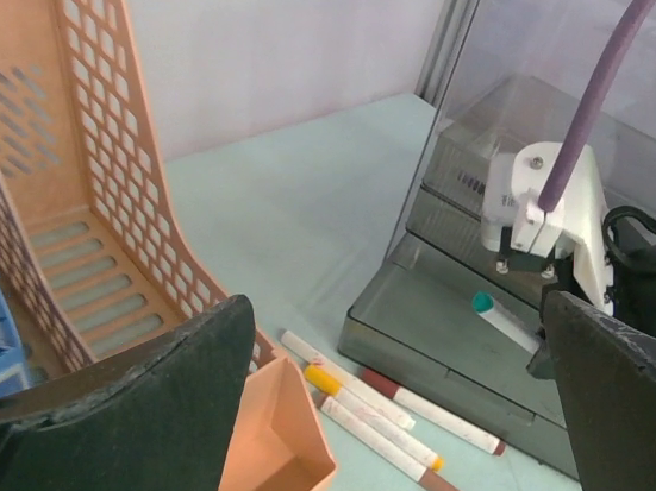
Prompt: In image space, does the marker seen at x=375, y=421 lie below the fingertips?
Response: Yes.

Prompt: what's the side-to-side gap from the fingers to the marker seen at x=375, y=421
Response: Left by 1.7 cm.

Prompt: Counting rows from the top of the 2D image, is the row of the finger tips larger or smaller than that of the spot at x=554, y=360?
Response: Smaller.

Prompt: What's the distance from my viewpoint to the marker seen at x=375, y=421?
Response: Approximately 37.5 cm.

